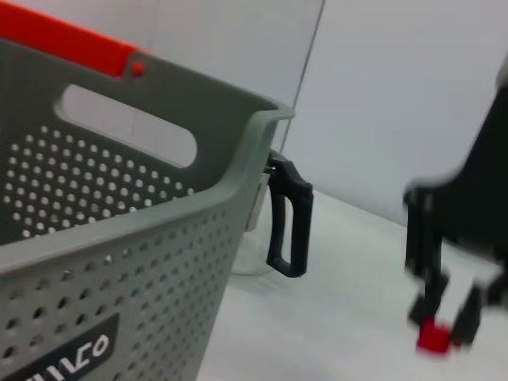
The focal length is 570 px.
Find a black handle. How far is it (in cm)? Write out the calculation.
Position in the image: (286, 183)
Endpoints: (289, 277), (291, 162)
Span in pixels = sqrt((291 - 289)^2 + (277 - 162)^2) = 115 px
True span ≈ 10.8 cm
Distance from the camera = focal length * true span / span in pixels = 570 * 10.8 / 115 = 53.5 cm
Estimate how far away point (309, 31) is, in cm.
88.3
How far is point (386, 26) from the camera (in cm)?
86.2
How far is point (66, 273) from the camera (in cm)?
18.4
